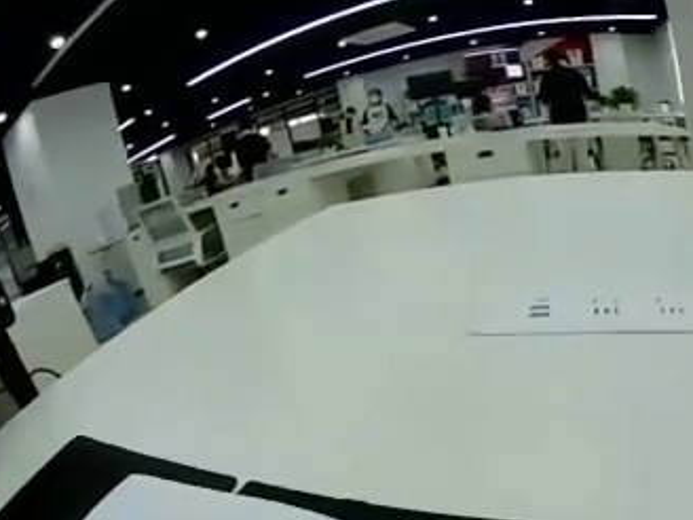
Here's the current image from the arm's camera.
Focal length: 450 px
<question>depth of the point at [85, 250]</question>
<answer>3.91 m</answer>
<question>depth of the point at [119, 280]</question>
<answer>3.77 m</answer>
<question>depth of the point at [527, 153]</question>
<answer>1.93 m</answer>
<question>depth of the point at [53, 246]</question>
<answer>3.78 m</answer>
<question>depth of the point at [472, 223]</question>
<answer>0.52 m</answer>
<question>depth of the point at [332, 328]</question>
<answer>0.32 m</answer>
<question>How far off is the point at [311, 15] from whoever took this picture?</question>
<answer>4.79 m</answer>
<question>Estimate the distance that separates the point at [527, 153] and the point at [53, 246].</question>
<answer>4.16 m</answer>
